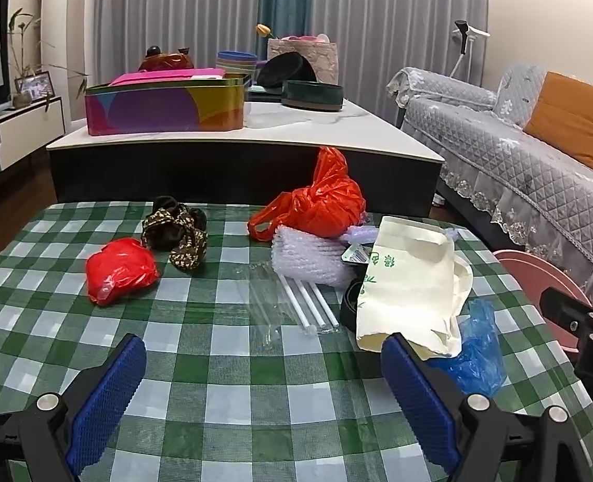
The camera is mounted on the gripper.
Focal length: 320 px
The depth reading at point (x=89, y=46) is 1.415 meters.
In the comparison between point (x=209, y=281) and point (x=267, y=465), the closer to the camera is point (x=267, y=465).
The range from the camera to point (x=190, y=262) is 0.304 meters.
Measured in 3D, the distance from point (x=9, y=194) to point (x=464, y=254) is 1.822 meters.
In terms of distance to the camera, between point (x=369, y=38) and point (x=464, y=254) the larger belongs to point (x=369, y=38).
